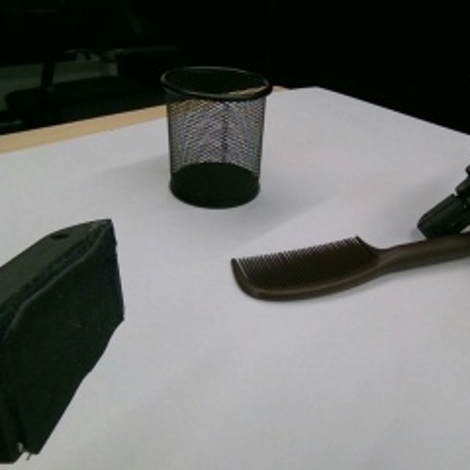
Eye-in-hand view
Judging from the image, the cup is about 13cm long.
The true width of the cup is 7cm.
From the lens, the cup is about 37cm away.
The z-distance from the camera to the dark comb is 30cm.
